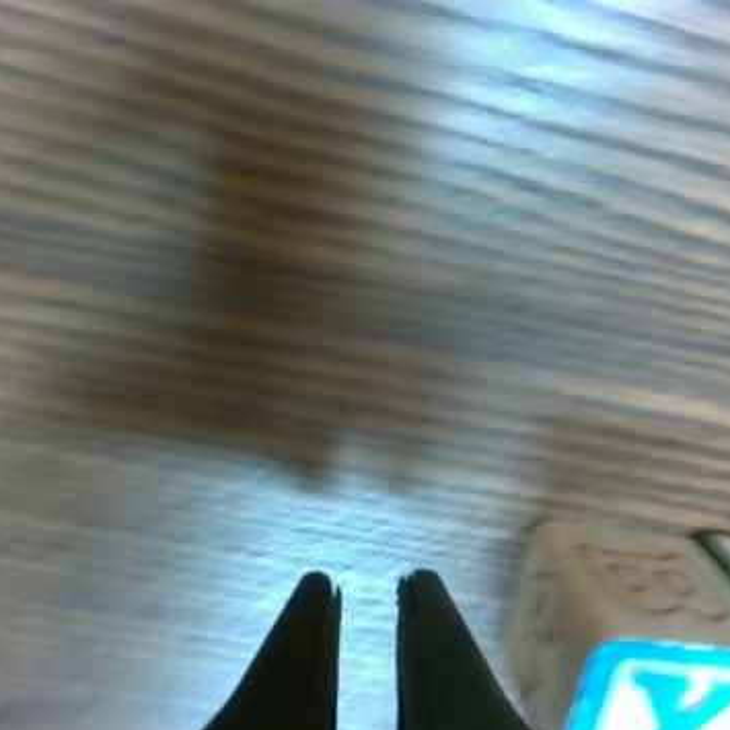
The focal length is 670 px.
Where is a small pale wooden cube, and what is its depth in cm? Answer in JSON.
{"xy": [617, 582], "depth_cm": 10.0}
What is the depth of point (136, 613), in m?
0.119
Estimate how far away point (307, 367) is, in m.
0.106
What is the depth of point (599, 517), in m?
0.115
